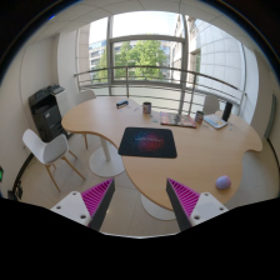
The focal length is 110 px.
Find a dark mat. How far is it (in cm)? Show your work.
Location: (149, 143)
Opposite edges: (122, 141), (174, 144)
Span in the image = sqrt((174 - 122)^2 + (144 - 141)^2) = 52 px
Actual span: about 29.3 cm
Distance = focal length * actual span / span in the image = 110 * 29.3 / 52 = 62.0 cm
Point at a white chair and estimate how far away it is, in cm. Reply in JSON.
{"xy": [49, 149], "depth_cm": 93.5}
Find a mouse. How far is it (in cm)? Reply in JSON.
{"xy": [224, 181], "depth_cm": 33.9}
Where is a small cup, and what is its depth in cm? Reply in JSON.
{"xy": [148, 110], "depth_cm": 86.4}
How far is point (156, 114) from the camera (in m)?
0.883
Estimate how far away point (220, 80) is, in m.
1.407
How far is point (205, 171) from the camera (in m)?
0.435
